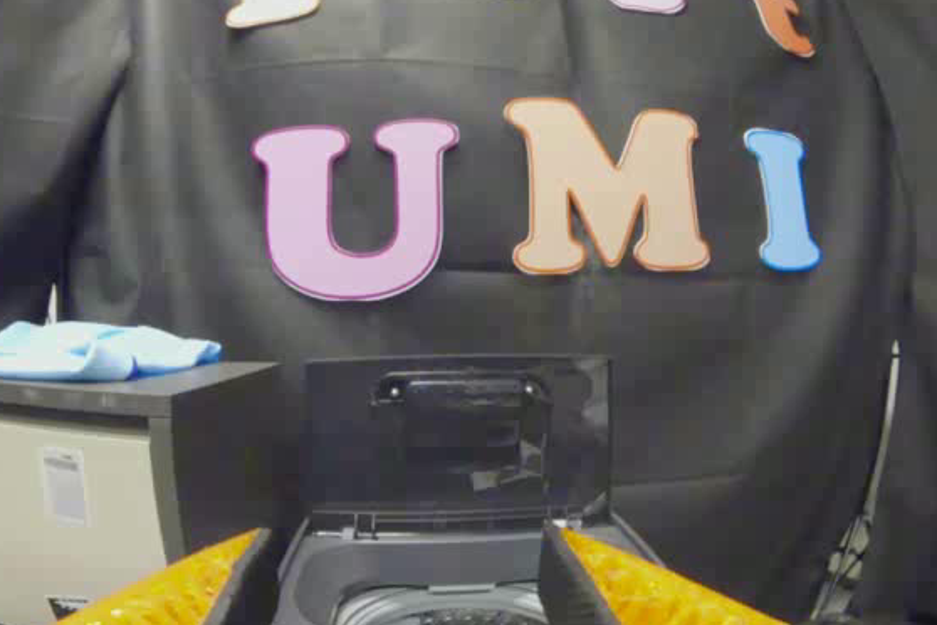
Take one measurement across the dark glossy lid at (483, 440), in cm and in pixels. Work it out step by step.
Real size ≈ 33.8 cm
Edge pixels: (302, 446), (609, 436)
Size in pixels = √((609 − 302)² + (446 − 436)²) = 307 px
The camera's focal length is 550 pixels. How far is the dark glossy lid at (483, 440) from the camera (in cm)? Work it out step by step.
Distance = focal length × real size ÷ size in pixels = 550 × 33.8 ÷ 307 = 60.6 cm
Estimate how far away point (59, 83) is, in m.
0.60
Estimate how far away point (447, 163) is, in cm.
77.2
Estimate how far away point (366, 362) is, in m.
0.58
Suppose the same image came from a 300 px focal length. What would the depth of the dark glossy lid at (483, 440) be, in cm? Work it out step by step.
Distance = focal length × real size ÷ size in pixels = 300 × 33.8 ÷ 307 = 33.0 cm
